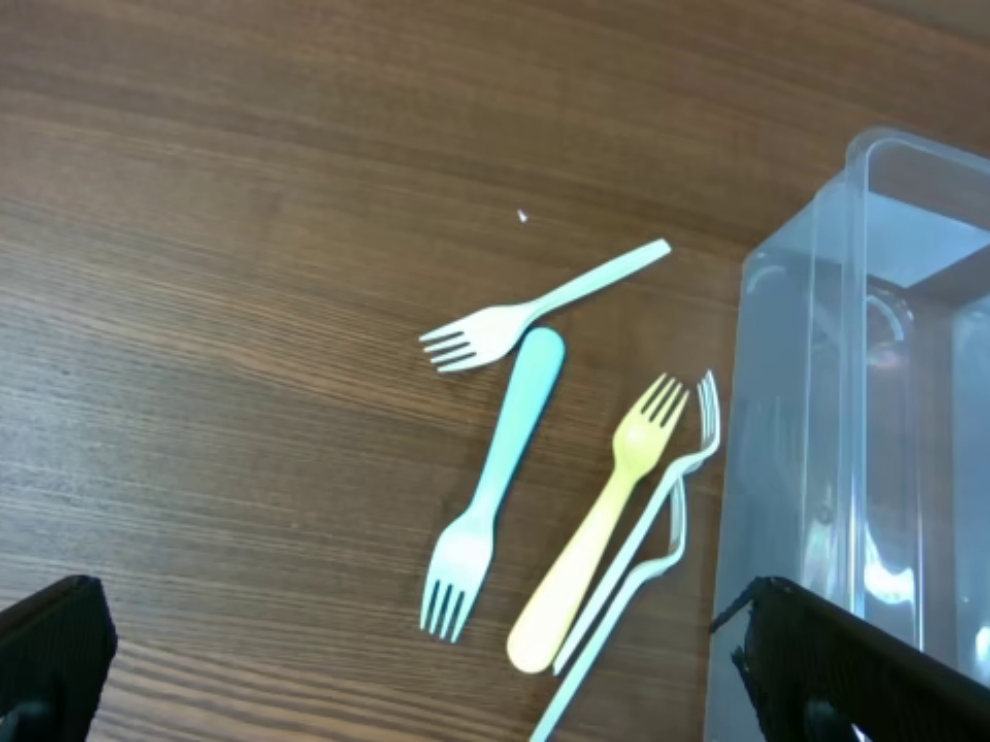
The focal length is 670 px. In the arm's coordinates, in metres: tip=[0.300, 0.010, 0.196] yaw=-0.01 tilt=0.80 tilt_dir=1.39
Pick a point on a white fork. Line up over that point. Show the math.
White fork: pixel (475, 341)
Spot straight below the gripper: (344, 604)
Offset right in the image ≈ 0.059 m
Offset up in the image ≈ 0.126 m
Image right, in the arm's axes = (cos(yaw), sin(yaw)) = (cos(-0.01), sin(-0.01)) = (1.000, -0.010)
Image up, in the arm's axes = (-sin(yaw), cos(yaw)) = (0.010, 1.000)
Move = offset right * image right + offset up * image up = 0.059 * (1.000, -0.010) + 0.126 * (0.010, 1.000) = (0.060, 0.125) m
New position = tip + move = (0.300, 0.010) + (0.060, 0.125) = (0.360, 0.135) m
Length of the move = sqrt(0.060^2 + 0.125^2) = 0.139 m
Lined up to begin with (within 0.02 m)? 0.139 >= 0.02, so no
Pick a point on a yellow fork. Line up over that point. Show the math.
Yellow fork: pixel (648, 423)
Spot straight below the gripper: (344, 604)
Offset right in the image ≈ 0.148 m
Offset up in the image ≈ 0.087 m
Image right, in the arm's axes = (cos(yaw), sin(yaw)) = (cos(-0.01), sin(-0.01)) = (1.000, -0.010)
Image up, in the arm's axes = (-sin(yaw), cos(yaw)) = (0.010, 1.000)
Move = offset right * image right + offset up * image up = 0.148 * (1.000, -0.010) + 0.087 * (0.010, 1.000) = (0.149, 0.086) m
New position = tip + move = (0.300, 0.010) + (0.149, 0.086) = (0.449, 0.096) m
Length of the move = sqrt(0.149^2 + 0.086^2) = 0.172 m
Lined up to begin with (within 0.02 m)? 0.172 >= 0.02, so no
